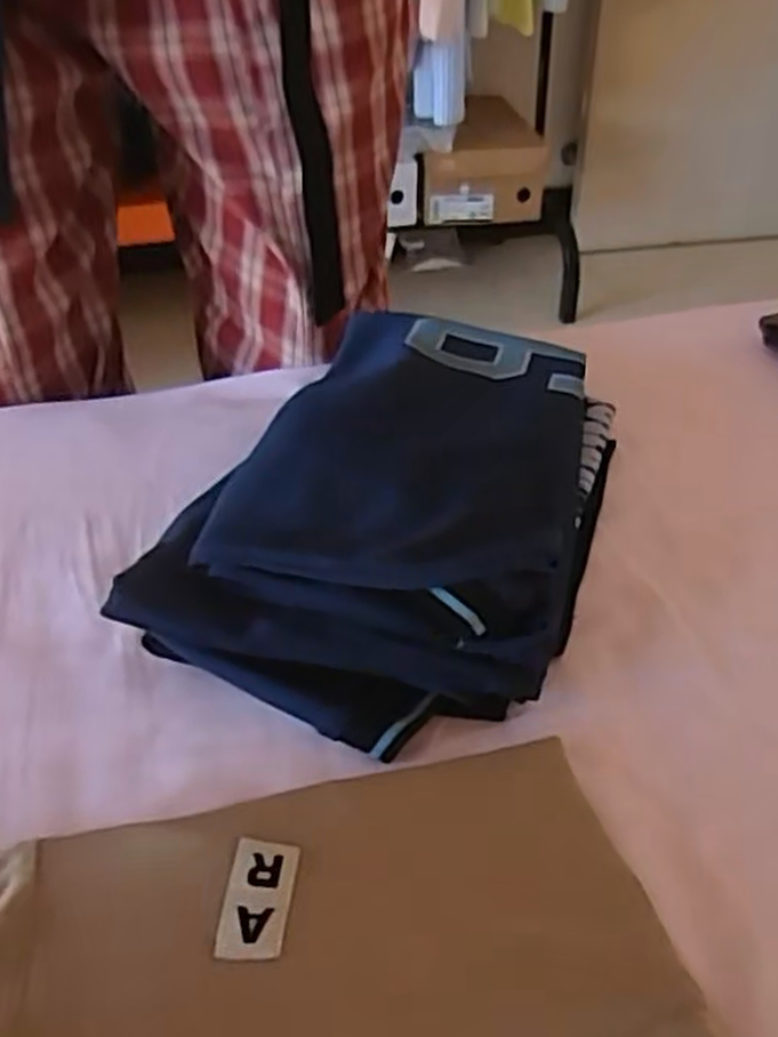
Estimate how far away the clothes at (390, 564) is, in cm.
43.7
